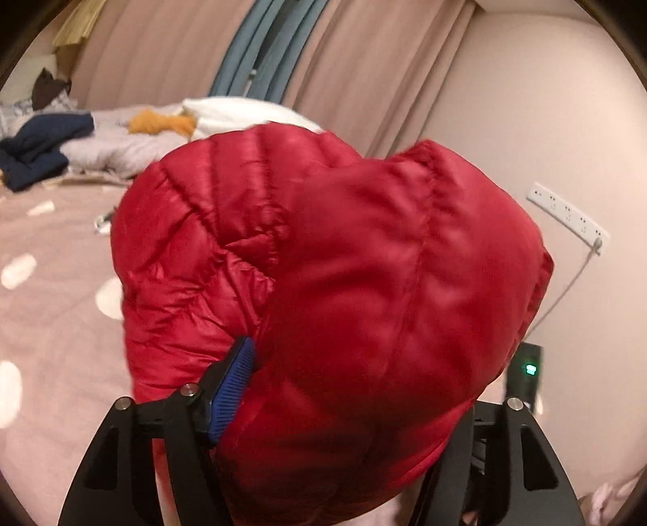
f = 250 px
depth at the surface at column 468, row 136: 100.7 centimeters
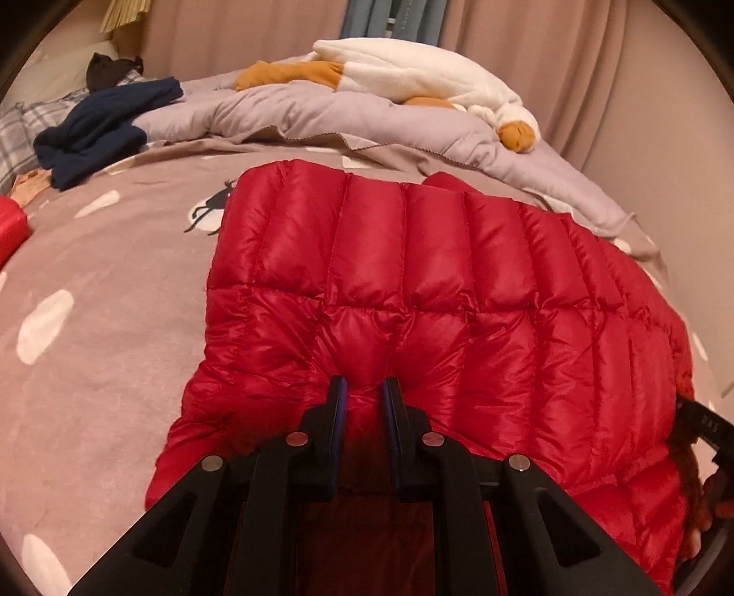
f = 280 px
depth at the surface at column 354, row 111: 29.4 centimeters
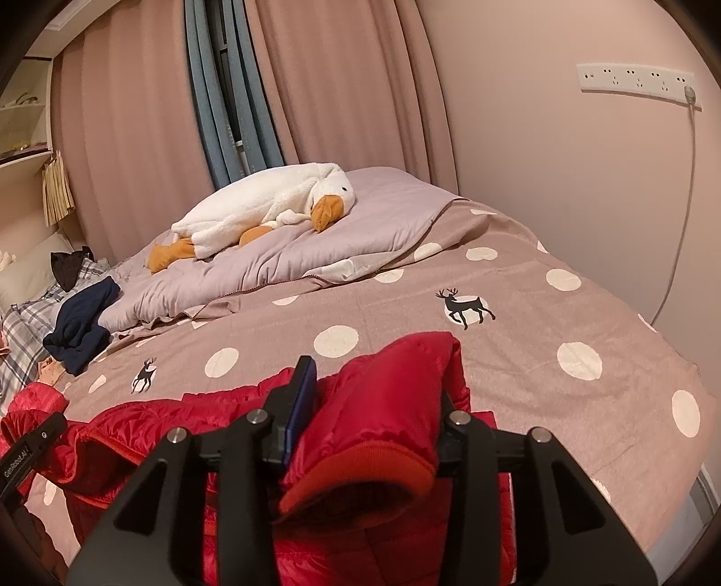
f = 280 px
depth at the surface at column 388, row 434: 6.5 centimeters
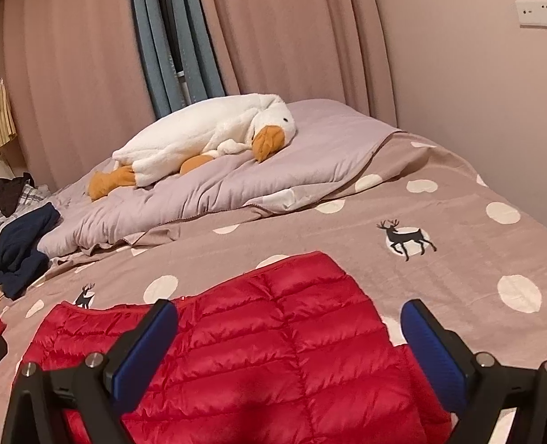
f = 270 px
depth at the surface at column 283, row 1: 99.1 centimeters
